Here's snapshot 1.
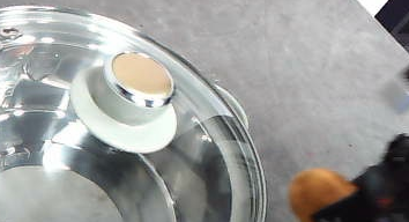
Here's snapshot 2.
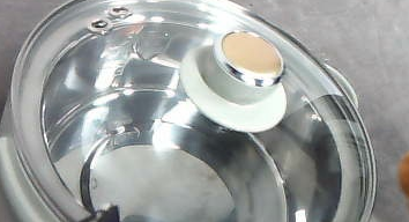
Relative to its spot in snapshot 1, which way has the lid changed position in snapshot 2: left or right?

right

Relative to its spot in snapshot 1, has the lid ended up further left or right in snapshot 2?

right

